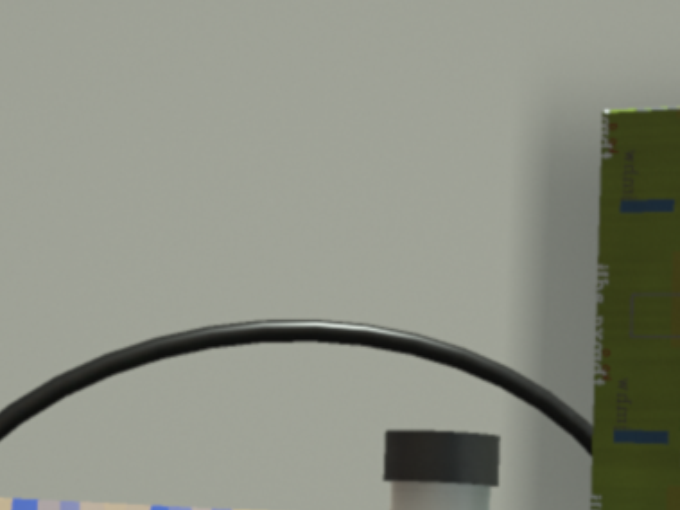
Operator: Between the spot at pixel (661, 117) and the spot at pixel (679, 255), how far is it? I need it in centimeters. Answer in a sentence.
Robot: The spot at pixel (679, 255) and the spot at pixel (661, 117) are 3.8 centimetres apart.
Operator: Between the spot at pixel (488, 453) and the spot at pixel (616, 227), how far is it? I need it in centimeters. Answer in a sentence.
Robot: The spot at pixel (616, 227) and the spot at pixel (488, 453) are 7.1 centimetres apart.
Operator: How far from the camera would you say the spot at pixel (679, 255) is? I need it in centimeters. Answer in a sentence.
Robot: The camera is separated from the spot at pixel (679, 255) by 44.3 centimetres.
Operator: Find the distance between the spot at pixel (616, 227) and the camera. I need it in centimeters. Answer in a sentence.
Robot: The distance between the camera and the spot at pixel (616, 227) comes out to 45.1 centimetres.
